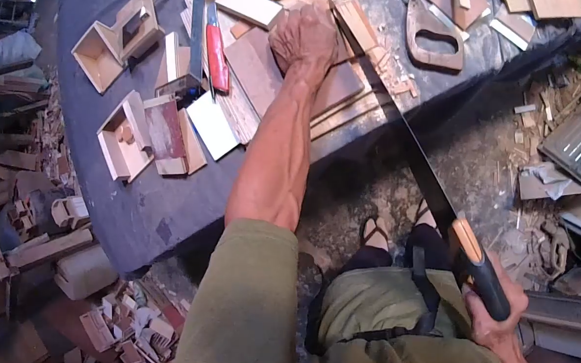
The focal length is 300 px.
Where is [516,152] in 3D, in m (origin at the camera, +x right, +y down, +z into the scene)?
(1.009, -0.124, 1.079)

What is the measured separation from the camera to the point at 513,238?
109.8 centimetres

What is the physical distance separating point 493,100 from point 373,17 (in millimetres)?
974

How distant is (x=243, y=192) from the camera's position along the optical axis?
269 mm

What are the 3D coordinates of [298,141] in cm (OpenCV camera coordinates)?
(0.8, -4.3, 32.0)

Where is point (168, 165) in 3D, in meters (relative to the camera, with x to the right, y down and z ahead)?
(-0.233, -0.028, 0.535)

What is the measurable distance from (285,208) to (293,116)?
0.364ft

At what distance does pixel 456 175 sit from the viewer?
1.15m

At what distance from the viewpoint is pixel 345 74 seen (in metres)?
0.43

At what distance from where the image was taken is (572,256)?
0.98m

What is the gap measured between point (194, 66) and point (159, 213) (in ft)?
0.97

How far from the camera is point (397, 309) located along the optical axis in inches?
15.90

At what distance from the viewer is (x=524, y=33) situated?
38.6cm

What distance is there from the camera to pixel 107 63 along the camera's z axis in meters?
0.57

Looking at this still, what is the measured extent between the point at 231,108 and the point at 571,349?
5.763 feet

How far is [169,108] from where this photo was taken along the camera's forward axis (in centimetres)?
49.0
